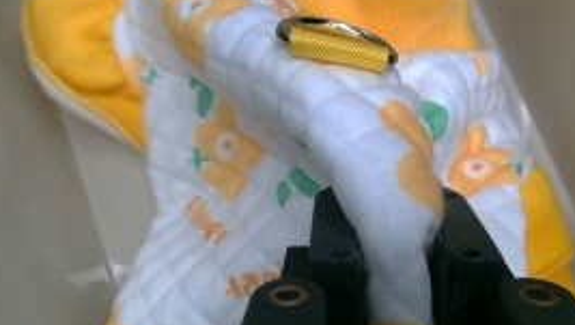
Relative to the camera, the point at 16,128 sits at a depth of 15cm.
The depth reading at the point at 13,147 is 15cm.
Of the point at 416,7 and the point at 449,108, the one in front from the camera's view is the point at 449,108.
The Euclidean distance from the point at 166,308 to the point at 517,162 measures 11cm.
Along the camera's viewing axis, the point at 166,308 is 13cm out.
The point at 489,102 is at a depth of 14cm.
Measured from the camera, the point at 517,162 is 14cm away.
